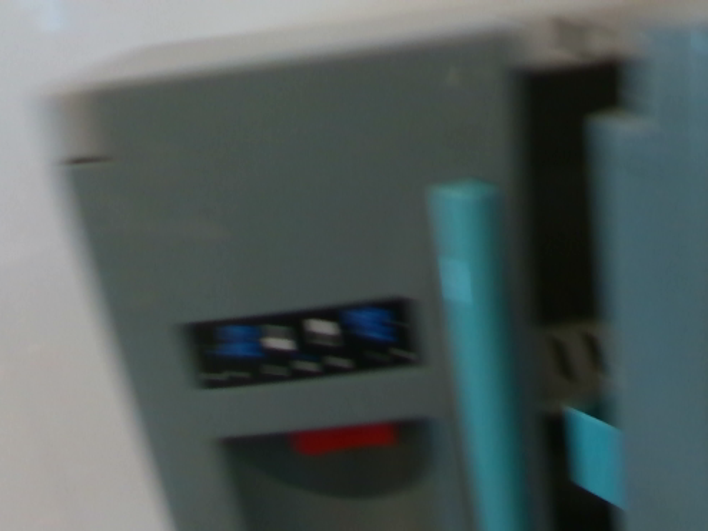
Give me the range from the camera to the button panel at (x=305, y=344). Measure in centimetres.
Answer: 33.6 cm or so.
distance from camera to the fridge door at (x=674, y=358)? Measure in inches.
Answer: I'd estimate 10.6 in.
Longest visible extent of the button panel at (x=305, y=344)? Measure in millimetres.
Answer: Maybe 85 mm.
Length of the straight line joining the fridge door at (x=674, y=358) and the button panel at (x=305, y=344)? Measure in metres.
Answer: roughly 0.141 m
